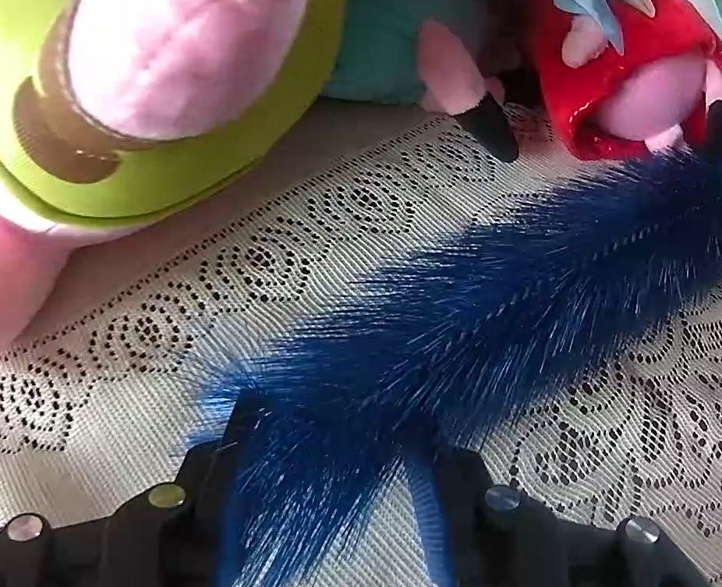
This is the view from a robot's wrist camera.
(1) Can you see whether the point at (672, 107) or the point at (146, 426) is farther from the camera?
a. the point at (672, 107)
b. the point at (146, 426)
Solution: a.
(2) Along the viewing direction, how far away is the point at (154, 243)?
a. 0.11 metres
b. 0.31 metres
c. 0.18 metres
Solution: c.
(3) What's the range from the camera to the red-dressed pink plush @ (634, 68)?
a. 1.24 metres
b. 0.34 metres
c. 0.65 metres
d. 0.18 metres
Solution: d.
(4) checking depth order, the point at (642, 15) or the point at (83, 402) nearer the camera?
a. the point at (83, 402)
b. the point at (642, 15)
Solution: a.
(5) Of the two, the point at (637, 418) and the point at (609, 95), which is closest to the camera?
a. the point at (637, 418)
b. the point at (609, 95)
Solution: a.
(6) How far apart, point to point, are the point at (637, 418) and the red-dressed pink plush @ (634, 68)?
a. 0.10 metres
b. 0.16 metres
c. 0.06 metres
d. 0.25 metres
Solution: b.
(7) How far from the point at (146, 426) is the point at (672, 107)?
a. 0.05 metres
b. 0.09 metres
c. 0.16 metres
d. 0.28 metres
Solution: d.
